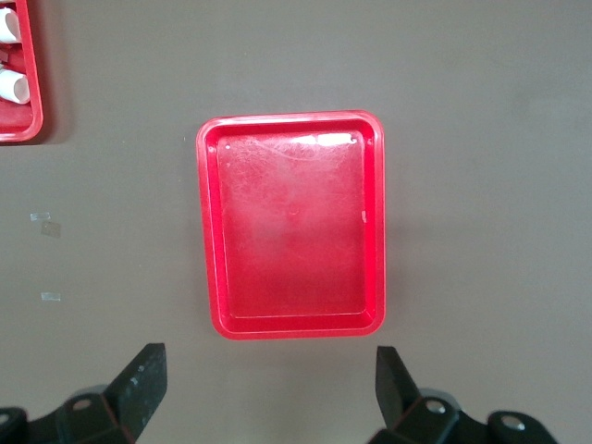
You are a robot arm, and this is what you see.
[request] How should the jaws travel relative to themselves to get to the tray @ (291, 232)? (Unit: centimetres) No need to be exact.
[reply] My fingers reach the tray @ (291, 232) once I move 0 centimetres right, 0 centimetres up and 39 centimetres forward.
